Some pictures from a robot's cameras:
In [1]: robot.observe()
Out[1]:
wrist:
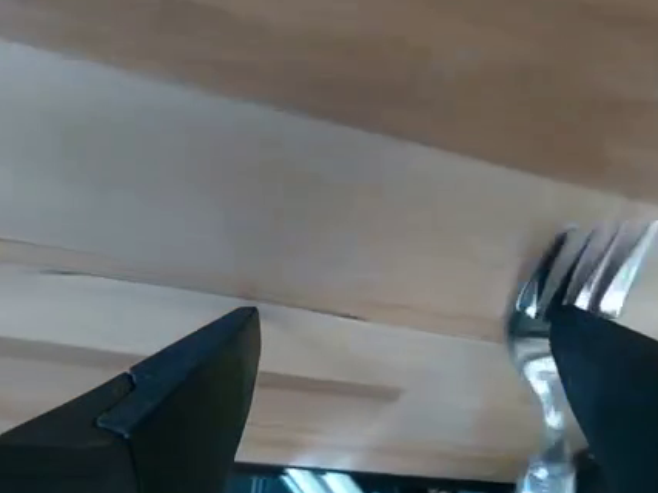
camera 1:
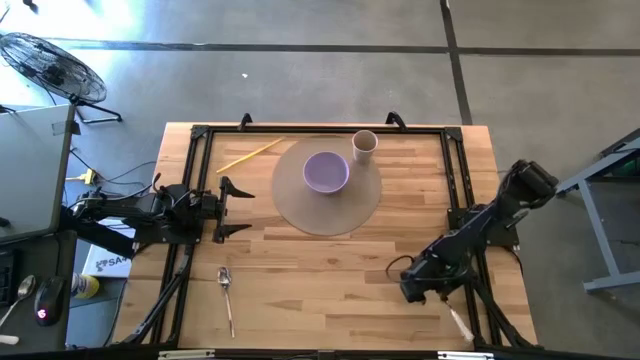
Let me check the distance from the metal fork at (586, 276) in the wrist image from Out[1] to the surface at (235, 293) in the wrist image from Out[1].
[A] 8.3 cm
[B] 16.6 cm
A
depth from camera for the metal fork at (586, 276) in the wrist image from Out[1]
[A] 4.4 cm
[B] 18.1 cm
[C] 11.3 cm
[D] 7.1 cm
C
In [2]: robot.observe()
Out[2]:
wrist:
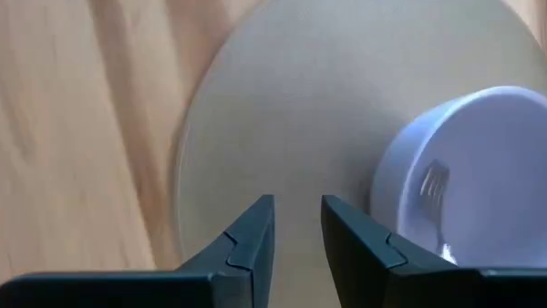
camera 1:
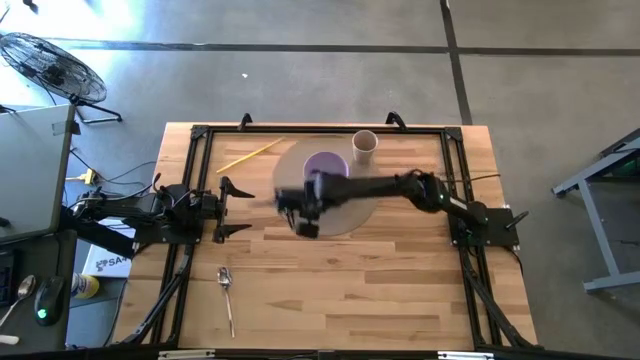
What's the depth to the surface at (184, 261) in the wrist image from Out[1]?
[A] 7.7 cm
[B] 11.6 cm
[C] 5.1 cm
B
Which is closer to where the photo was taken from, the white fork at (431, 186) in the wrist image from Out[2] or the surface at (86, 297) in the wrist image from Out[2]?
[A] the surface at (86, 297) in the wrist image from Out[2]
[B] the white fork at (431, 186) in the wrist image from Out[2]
A
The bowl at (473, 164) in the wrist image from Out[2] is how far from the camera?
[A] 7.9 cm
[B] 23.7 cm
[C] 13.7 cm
B
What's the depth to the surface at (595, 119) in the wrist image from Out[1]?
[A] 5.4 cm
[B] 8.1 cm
B
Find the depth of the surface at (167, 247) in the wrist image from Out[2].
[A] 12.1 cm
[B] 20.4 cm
B
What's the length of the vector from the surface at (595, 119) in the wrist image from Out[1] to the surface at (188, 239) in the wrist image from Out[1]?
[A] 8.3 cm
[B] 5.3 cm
A
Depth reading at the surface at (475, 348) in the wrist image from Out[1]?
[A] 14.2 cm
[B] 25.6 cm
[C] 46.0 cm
A
